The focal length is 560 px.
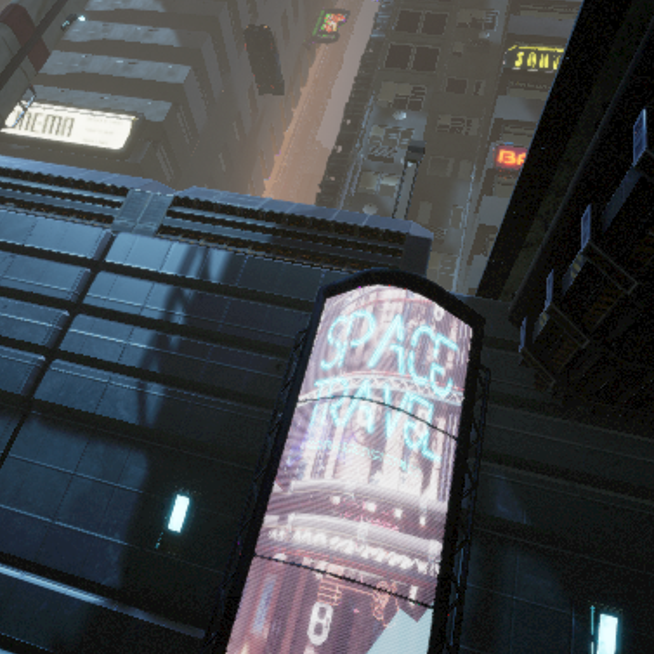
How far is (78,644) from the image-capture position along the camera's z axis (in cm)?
756

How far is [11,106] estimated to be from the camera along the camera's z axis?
63.9 feet

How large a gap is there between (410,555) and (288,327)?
4020 millimetres

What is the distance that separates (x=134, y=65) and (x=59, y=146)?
7109 mm

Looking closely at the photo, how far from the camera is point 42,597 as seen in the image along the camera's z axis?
783cm

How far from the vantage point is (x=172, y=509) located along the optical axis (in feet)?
27.7

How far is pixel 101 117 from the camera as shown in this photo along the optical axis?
27.7 m

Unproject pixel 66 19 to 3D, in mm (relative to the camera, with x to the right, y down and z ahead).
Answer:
(-10407, -12269, 21166)

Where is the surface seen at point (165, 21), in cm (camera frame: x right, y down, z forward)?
(-1013, -1912, 3344)

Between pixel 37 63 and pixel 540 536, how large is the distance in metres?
22.6

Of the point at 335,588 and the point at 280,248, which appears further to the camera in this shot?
the point at 280,248

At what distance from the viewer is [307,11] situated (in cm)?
4975

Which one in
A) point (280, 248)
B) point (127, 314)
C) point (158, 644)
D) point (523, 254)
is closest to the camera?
point (158, 644)

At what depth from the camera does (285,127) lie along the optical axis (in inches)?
1999

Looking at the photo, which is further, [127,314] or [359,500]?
[127,314]

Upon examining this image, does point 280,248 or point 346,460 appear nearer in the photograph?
point 346,460

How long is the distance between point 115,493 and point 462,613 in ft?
17.4

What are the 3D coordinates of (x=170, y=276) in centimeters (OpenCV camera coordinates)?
(-293, -95, 1021)

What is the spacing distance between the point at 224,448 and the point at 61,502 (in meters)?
2.68

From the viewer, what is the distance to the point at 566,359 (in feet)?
25.3

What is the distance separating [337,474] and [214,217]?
5.87 m

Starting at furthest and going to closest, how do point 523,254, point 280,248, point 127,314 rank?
point 280,248 > point 127,314 > point 523,254

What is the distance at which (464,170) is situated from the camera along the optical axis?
27.5m
